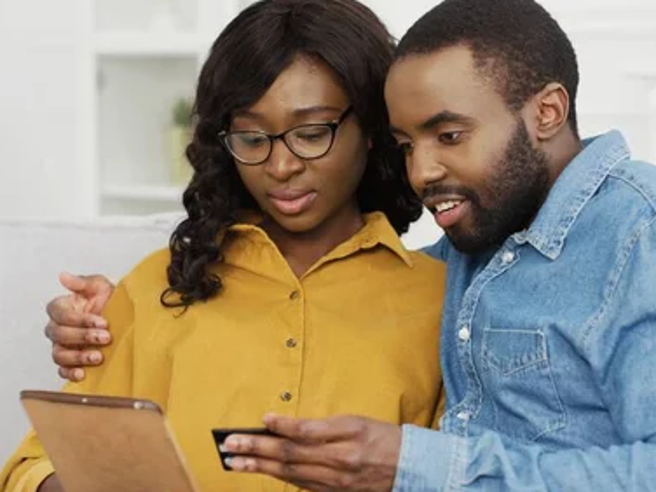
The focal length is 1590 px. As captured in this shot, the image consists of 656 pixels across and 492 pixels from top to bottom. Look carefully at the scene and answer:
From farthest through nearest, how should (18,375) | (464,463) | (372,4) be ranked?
(372,4), (18,375), (464,463)

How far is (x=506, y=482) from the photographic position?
1.44 m

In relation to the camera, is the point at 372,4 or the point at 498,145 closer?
the point at 498,145

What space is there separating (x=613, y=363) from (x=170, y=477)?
44 cm

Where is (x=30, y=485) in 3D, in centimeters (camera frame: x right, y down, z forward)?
(-34, 28, 183)

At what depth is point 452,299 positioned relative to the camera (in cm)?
174

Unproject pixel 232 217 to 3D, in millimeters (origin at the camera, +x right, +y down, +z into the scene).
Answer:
(-114, -34, 1901)

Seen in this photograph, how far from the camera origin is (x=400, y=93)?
5.22 feet

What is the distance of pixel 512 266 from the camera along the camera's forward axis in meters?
1.61

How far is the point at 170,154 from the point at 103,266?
2.18m

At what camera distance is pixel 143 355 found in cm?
184

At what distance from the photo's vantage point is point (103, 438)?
5.07 feet

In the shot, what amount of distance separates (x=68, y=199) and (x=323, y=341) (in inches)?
108

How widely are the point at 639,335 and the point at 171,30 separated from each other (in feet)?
9.80

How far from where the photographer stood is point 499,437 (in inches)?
58.4

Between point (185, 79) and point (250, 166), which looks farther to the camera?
point (185, 79)

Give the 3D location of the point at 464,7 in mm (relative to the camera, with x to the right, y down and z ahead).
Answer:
(138, -239, 1600)

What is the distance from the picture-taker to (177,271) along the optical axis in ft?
6.11

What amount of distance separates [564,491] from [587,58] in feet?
7.83

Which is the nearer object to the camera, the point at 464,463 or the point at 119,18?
the point at 464,463

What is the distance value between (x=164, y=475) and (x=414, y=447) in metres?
0.26

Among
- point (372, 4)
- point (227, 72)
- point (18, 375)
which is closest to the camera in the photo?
point (227, 72)

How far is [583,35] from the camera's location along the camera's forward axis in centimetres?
369
